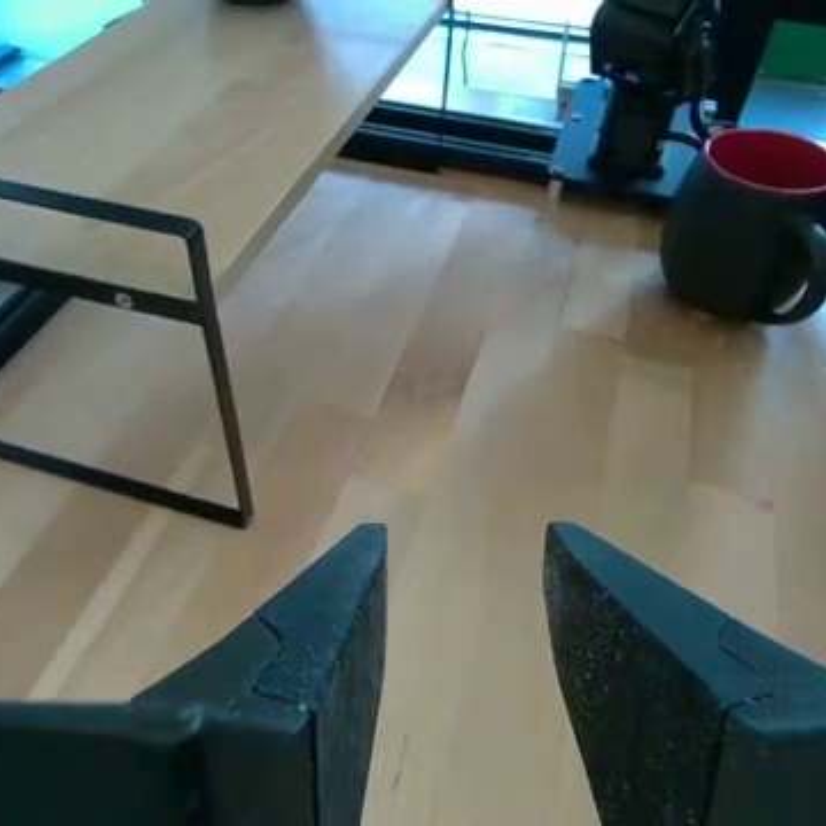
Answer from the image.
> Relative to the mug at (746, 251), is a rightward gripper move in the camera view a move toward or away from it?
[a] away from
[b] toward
b
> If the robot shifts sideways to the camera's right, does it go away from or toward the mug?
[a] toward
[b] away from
a
